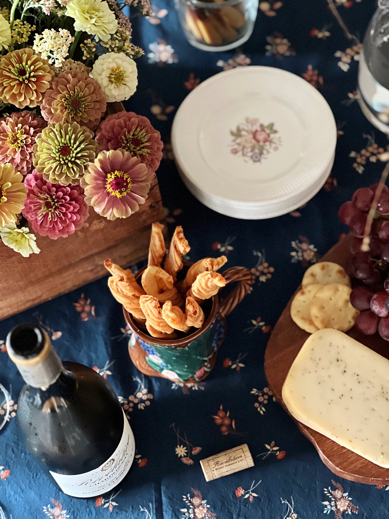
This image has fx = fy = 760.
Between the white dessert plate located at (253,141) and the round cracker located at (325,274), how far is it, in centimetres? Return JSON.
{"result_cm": 16.4}
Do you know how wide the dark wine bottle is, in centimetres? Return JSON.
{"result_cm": 8.3}
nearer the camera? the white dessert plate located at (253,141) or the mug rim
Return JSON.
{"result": "mug rim"}
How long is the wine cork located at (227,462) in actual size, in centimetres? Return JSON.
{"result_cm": 4.5}
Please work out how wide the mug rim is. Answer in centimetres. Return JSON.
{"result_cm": 7.2}
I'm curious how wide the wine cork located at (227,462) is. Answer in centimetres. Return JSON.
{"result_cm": 2.0}
